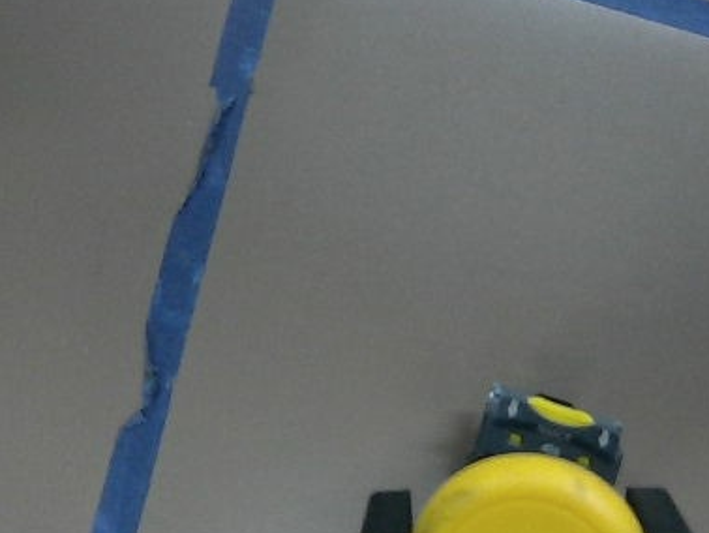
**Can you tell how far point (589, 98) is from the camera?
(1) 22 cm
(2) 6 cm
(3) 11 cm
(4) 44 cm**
1

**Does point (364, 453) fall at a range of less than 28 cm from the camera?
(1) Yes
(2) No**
1

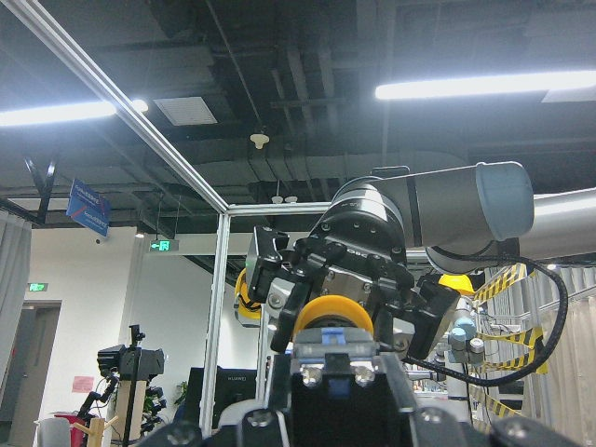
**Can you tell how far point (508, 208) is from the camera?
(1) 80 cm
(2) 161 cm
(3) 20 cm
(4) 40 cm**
4

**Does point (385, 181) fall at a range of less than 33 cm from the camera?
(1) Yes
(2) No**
2

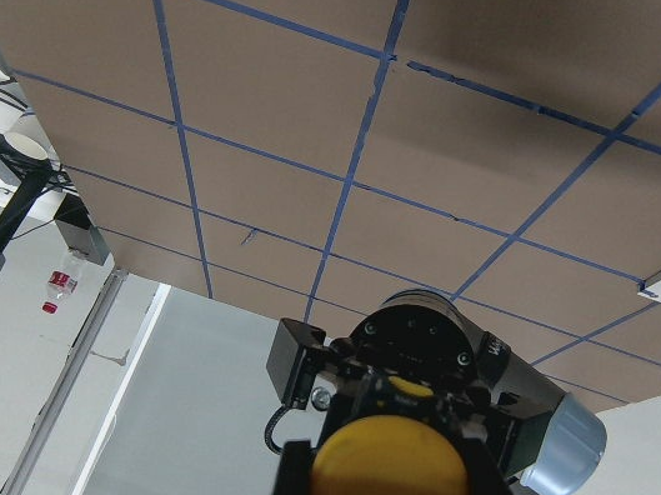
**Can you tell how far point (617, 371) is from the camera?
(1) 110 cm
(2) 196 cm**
1

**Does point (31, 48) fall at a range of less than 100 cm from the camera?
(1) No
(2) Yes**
2

